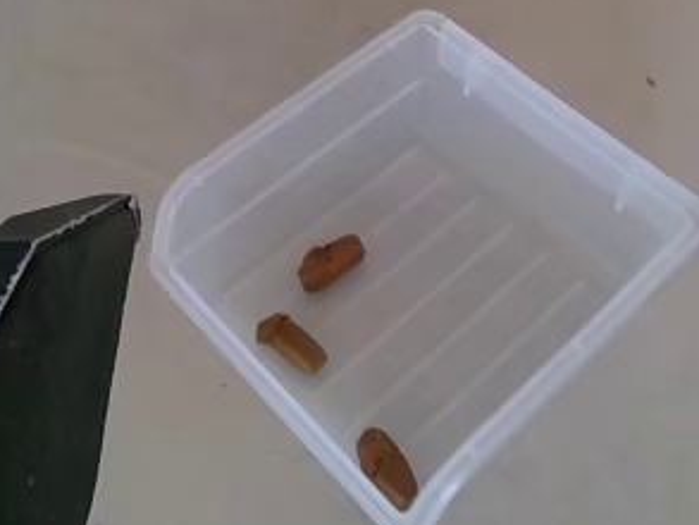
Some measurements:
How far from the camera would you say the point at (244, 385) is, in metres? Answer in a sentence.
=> The camera sees the point at (244, 385) at a depth of 0.265 metres.
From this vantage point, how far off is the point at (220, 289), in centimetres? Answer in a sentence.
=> From the lens, the point at (220, 289) is about 27.6 centimetres away.
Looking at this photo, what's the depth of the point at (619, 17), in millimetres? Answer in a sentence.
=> The distance between the lens and the point at (619, 17) is 323 millimetres.
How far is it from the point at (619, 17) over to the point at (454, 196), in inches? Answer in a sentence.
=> Measured point to point, the point at (619, 17) and the point at (454, 196) are 3.8 inches apart.
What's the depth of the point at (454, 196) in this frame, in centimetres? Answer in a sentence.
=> Relative to the camera, the point at (454, 196) sits at a depth of 29.0 centimetres.
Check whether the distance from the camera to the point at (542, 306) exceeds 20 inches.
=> No
